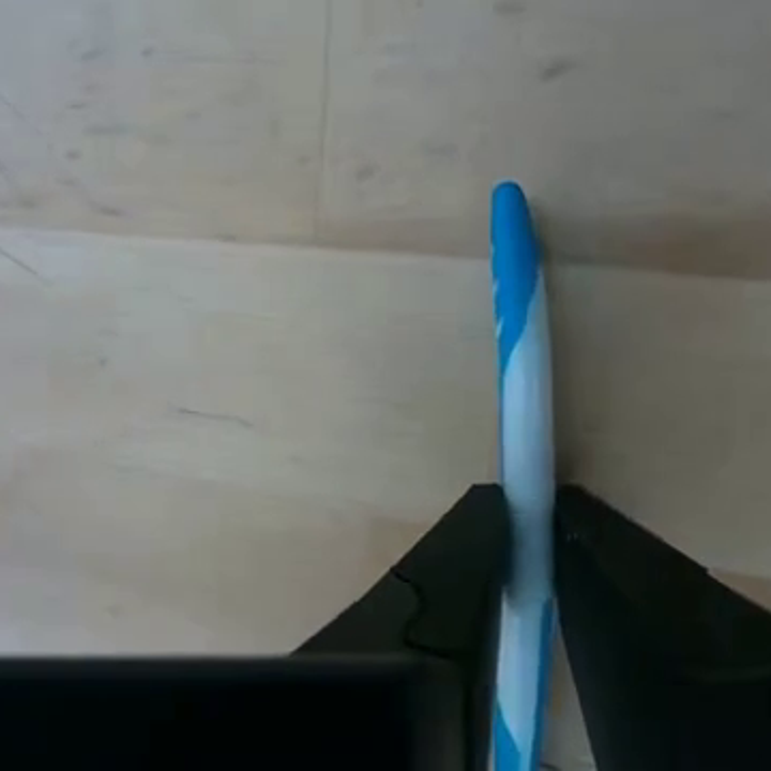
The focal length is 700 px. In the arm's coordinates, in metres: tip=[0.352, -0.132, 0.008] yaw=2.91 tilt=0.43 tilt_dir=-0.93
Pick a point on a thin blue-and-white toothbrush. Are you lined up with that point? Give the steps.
Thin blue-and-white toothbrush: at (519, 407)
Going straight down, the gripper lands at: (528, 512)
Error right in the image ~ 0.001 m
Error up in the image ~ 0.017 m
Image right, in the arm's axes = (cos(yaw), sin(yaw)) = (cos(2.91), sin(2.91)) = (-0.973, 0.230)
Image up, in the arm's axes = (-sin(yaw), cos(yaw)) = (-0.230, -0.973)
Move = error right * image right + error up * image up = 0.001 * (-0.973, 0.230) + 0.017 * (-0.230, -0.973) = (-0.005, -0.016) m
New position = tip + move = (0.352, -0.132) + (-0.005, -0.016) = (0.347, -0.148) m
Length of the move = sqrt((-0.005)**2 + (-0.016)**2) = 0.017 m
Lined up (within 0.02 m)? 0.017 < 0.02, so yes
